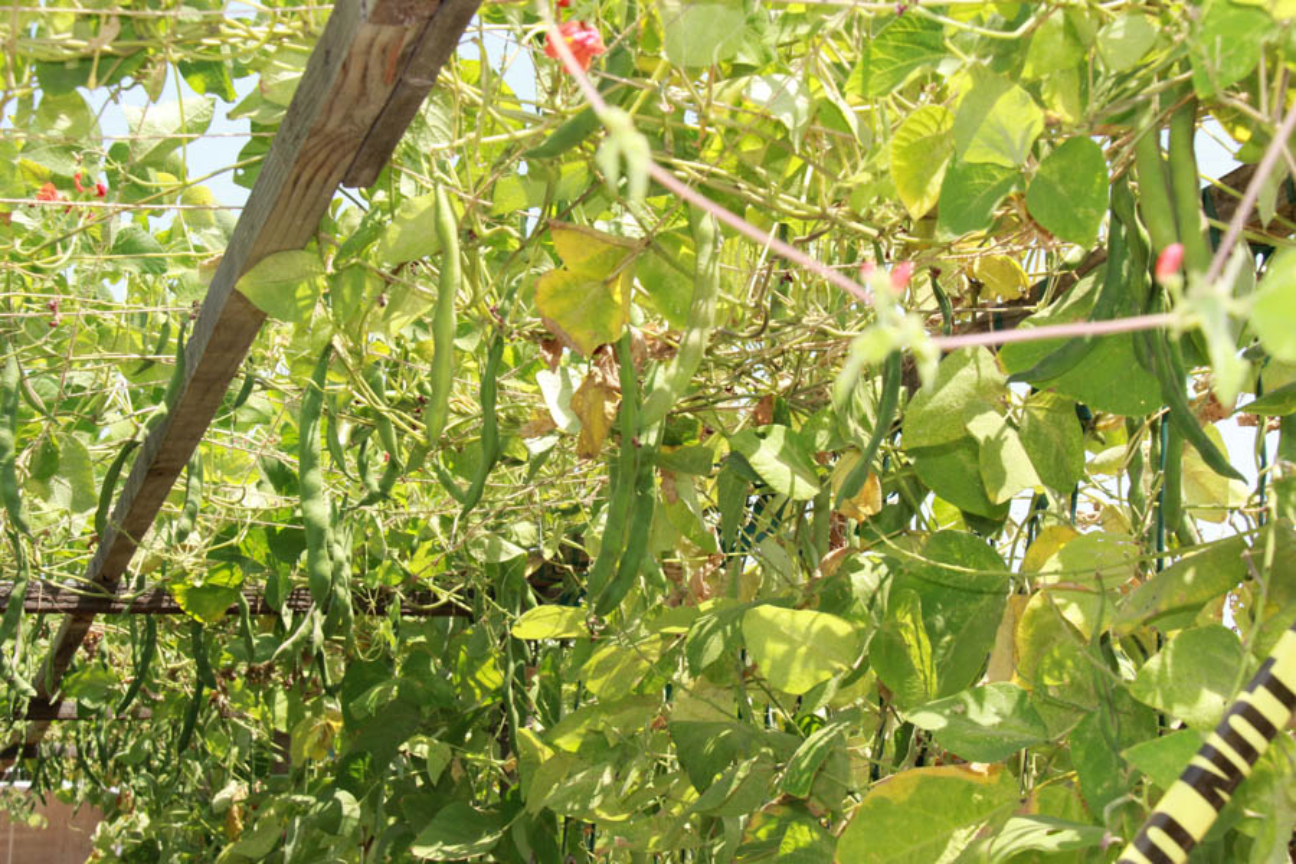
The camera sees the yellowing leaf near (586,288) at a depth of 1.241 metres.
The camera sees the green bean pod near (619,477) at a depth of 1.329 metres.
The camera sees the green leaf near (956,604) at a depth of 1.253 metres.
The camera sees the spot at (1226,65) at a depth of 0.915 metres.
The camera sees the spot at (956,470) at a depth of 1.305 metres.
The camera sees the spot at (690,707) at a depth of 1.582 metres.
